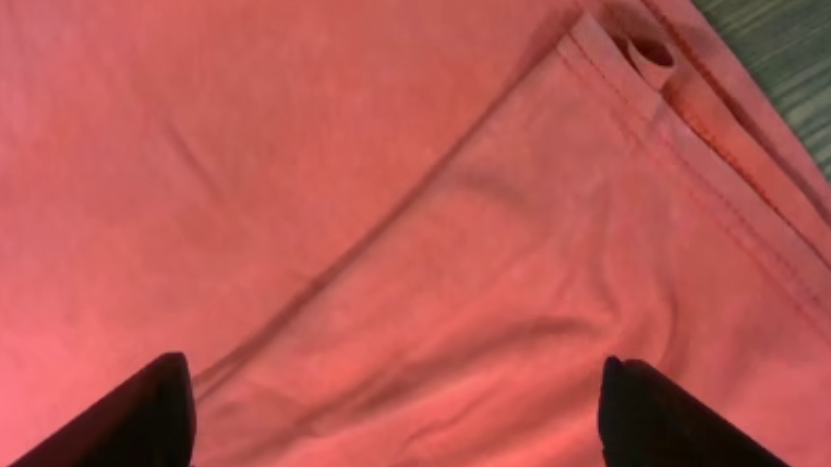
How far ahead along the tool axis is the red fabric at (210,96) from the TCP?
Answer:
0.162 metres.
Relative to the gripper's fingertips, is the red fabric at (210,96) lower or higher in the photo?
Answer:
Higher.
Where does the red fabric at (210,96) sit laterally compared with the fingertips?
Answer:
Left by 0.075 metres.
